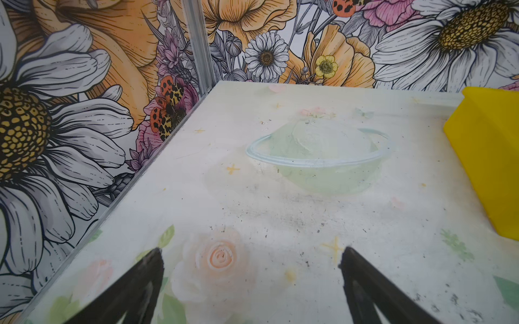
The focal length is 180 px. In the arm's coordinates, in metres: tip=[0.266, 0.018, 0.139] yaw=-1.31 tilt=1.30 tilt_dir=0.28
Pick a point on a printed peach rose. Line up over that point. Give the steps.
Printed peach rose: pixel (220, 256)
Where the gripper would land: (260, 313)
Error right in the image ≈ -0.047 m
Error up in the image ≈ 0.053 m
Image right, in the arm's axes = (cos(yaw), sin(yaw)) = (cos(-1.31), sin(-1.31)) = (0.258, -0.966)
Image up, in the arm's axes = (-sin(yaw), cos(yaw)) = (0.966, 0.258)
Move = error right × image right + error up × image up = -0.047 × (0.258, -0.966) + 0.053 × (0.966, 0.258) = (0.039, 0.059) m
Target = tip + move = (0.266, 0.018) + (0.039, 0.059) = (0.305, 0.077) m
Length of the move = √(0.039² + 0.059²) = 0.071 m
Lined up before the move (within 0.02 m)? 0.071 ≥ 0.02, so no
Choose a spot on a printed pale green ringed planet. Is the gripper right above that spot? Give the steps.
Printed pale green ringed planet: pixel (317, 157)
Where the gripper would land: (260, 313)
Error right in the image ≈ 0.110 m
Error up in the image ≈ 0.208 m
Image right, in the arm's axes = (cos(yaw), sin(yaw)) = (cos(-1.31), sin(-1.31)) = (0.258, -0.966)
Image up, in the arm's axes = (-sin(yaw), cos(yaw)) = (0.966, 0.258)
Move = error right × image right + error up × image up = 0.110 × (0.258, -0.966) + 0.208 × (0.966, 0.258) = (0.229, -0.053) m
Target = tip + move = (0.266, 0.018) + (0.229, -0.053) = (0.495, -0.035) m
Length of the move = √(0.229² + (-0.053)²) = 0.235 m
Lined up (within 0.02 m)? 0.235 ≥ 0.02, so no
